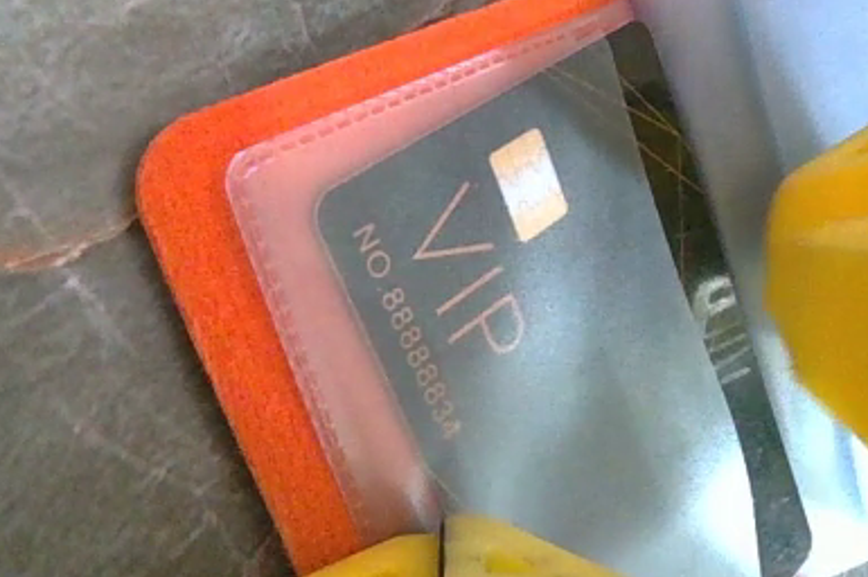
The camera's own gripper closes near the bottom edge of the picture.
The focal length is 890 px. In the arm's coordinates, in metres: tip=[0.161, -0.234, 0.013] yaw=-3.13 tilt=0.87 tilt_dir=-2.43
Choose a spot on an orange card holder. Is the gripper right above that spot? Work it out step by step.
Orange card holder: at (213, 309)
Where the gripper would land: (420, 557)
Offset right in the picture ≈ -0.027 m
Offset up in the picture ≈ 0.028 m
Picture right, in the arm's axes = (cos(yaw), sin(yaw)) = (cos(-3.13), sin(-3.13)) = (-1.000, -0.012)
Picture up, in the arm's axes = (-sin(yaw), cos(yaw)) = (0.012, -1.000)
Move = offset right × picture right + offset up × picture up = -0.027 × (-1.000, -0.012) + 0.028 × (0.012, -1.000) = (0.027, -0.028) m
New position = tip + move = (0.161, -0.234) + (0.027, -0.028) = (0.188, -0.262) m
Length of the move = √(0.027² + (-0.028)²) = 0.039 m
Lined up (within 0.02 m)? 0.039 ≥ 0.02, so no
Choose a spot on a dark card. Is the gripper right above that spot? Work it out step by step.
Dark card: at (546, 352)
Where the gripper would land: (420, 557)
Offset right in the picture ≈ 0.012 m
Offset up in the picture ≈ 0.022 m
Picture right, in the arm's axes = (cos(yaw), sin(yaw)) = (cos(-3.13), sin(-3.13)) = (-1.000, -0.012)
Picture up, in the arm's axes = (-sin(yaw), cos(yaw)) = (0.012, -1.000)
Move = offset right × picture right + offset up × picture up = 0.012 × (-1.000, -0.012) + 0.022 × (0.012, -1.000) = (-0.012, -0.022) m
New position = tip + move = (0.161, -0.234) + (-0.012, -0.022) = (0.149, -0.256) m
Length of the move = √((-0.012)² + (-0.022)²) = 0.025 m
Lined up (within 0.02 m)? 0.025 ≥ 0.02, so no
